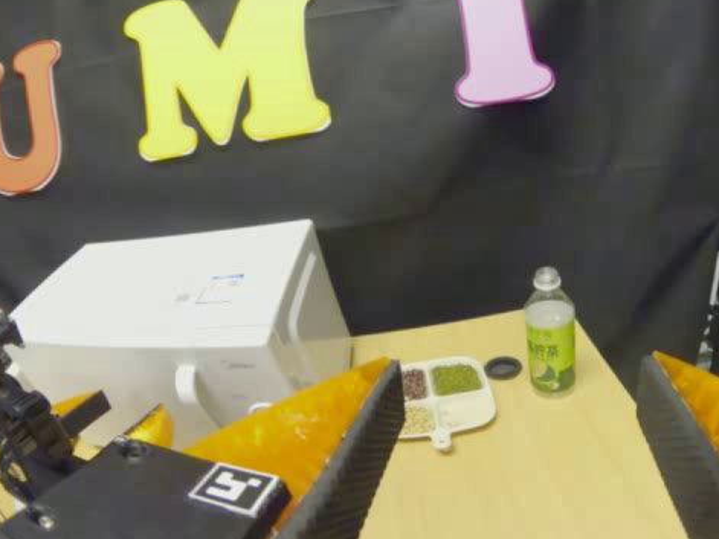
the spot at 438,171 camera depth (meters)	0.807
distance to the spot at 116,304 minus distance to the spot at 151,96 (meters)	-0.205
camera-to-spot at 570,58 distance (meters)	0.690
